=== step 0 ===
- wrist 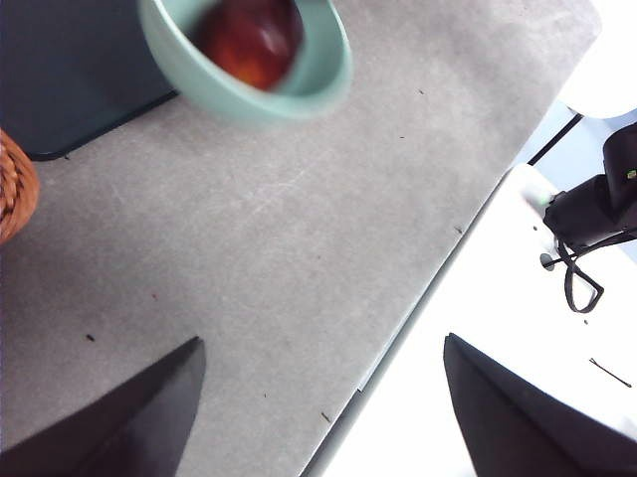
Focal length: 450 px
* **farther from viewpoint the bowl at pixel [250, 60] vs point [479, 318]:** point [479, 318]
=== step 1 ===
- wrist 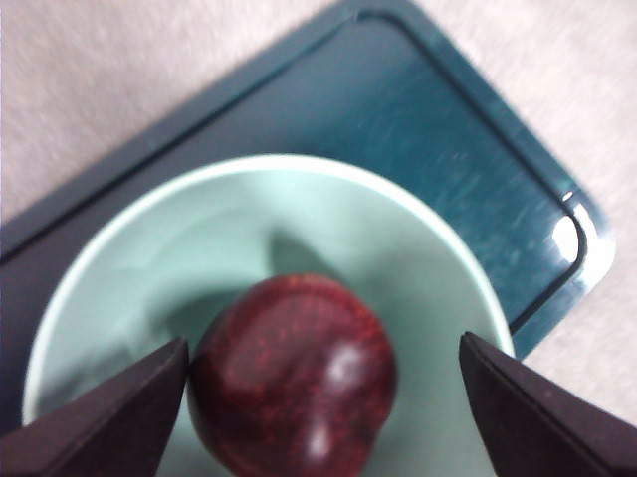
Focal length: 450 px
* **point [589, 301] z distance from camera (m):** 0.19
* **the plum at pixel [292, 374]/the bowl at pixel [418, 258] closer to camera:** plum
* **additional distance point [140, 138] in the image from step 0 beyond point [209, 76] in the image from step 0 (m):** 0.07
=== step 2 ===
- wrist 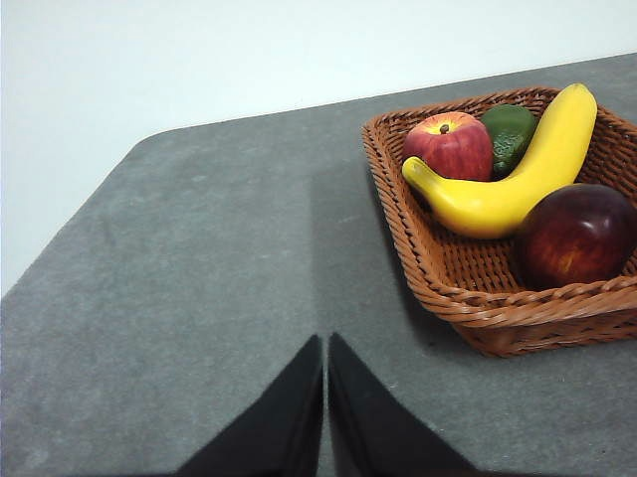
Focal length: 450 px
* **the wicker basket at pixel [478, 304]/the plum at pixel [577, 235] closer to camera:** wicker basket
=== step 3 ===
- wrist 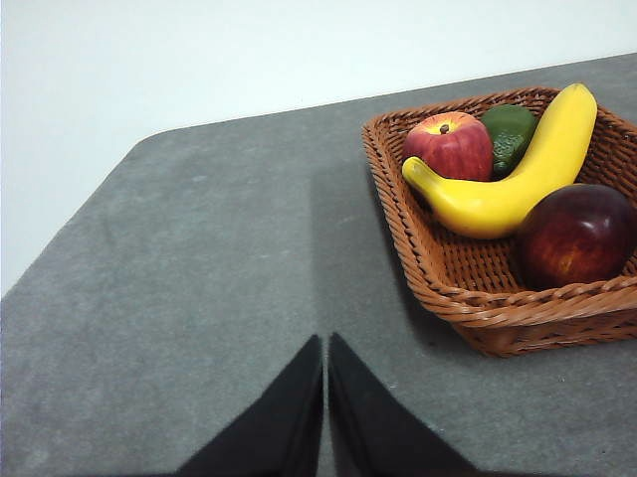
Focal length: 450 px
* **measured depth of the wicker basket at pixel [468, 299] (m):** 0.21
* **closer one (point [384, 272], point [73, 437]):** point [73, 437]
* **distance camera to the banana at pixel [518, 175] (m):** 0.32
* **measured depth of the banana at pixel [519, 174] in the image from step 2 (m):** 0.32
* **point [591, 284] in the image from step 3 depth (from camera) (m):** 0.20
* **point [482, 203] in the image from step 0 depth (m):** 0.46
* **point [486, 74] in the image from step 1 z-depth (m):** 0.21
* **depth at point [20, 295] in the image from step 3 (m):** 0.38
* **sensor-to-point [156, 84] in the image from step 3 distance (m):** 0.67
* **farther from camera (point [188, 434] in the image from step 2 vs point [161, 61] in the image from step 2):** point [161, 61] in the image from step 2
